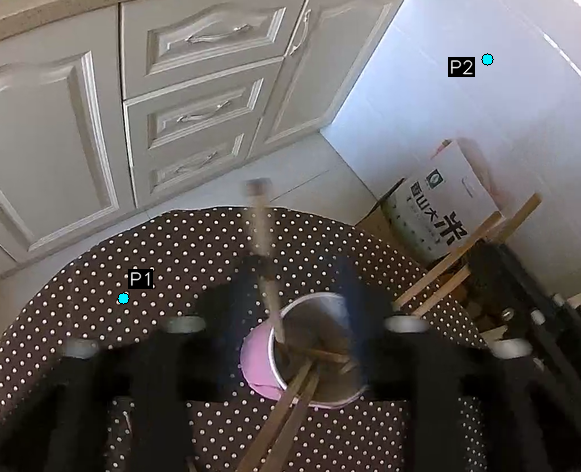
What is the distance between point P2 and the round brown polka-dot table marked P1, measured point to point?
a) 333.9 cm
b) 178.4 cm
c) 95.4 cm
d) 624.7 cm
c)
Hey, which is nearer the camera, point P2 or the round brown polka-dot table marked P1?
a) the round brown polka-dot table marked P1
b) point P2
a)
